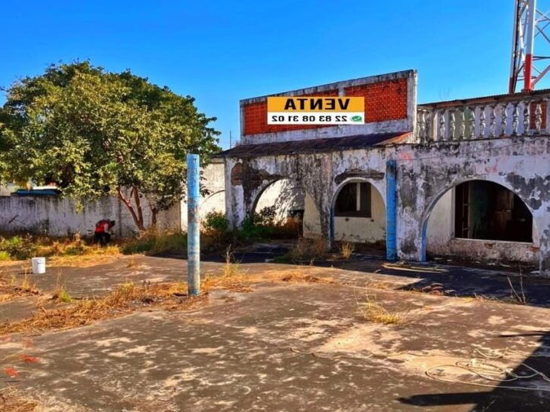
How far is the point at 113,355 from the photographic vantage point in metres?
5.95

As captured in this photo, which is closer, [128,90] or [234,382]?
[234,382]

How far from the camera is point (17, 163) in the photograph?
50.6ft

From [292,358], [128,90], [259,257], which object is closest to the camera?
[292,358]

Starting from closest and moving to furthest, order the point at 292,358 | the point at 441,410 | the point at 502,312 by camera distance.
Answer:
the point at 441,410 < the point at 292,358 < the point at 502,312

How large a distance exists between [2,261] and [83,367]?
391 inches

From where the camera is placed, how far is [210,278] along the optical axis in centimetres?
1025

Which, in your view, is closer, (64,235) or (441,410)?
(441,410)

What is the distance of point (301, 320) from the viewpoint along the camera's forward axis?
7.31 metres

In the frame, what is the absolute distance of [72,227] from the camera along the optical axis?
2026cm

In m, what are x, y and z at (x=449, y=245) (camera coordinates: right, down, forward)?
(4.30, 0.99, 13.47)

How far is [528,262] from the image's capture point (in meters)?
11.9

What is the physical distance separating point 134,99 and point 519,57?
12762 mm

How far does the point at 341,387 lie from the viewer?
486 cm

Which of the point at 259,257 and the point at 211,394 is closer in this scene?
the point at 211,394

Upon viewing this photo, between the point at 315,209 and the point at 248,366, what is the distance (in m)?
12.3

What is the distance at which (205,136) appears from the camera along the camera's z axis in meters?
20.4

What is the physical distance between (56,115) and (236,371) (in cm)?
1168

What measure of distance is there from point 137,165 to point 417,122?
7.34 metres

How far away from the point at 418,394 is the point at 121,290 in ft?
18.5

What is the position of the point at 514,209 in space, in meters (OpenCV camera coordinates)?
(5.98, 0.10, 13.69)

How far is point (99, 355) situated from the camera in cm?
593

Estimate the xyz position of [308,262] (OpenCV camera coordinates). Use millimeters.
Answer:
(792, 1340, 12817)
